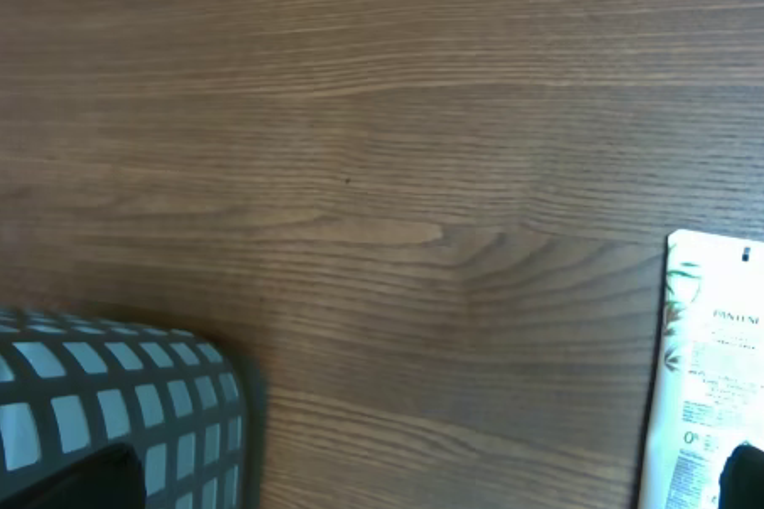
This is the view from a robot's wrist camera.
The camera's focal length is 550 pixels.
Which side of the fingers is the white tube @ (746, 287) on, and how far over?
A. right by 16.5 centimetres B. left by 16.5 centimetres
A.
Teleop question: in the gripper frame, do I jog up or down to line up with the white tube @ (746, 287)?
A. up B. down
B.
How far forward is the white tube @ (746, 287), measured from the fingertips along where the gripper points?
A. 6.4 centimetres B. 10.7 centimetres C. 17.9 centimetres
C.
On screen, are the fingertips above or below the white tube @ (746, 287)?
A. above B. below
B.
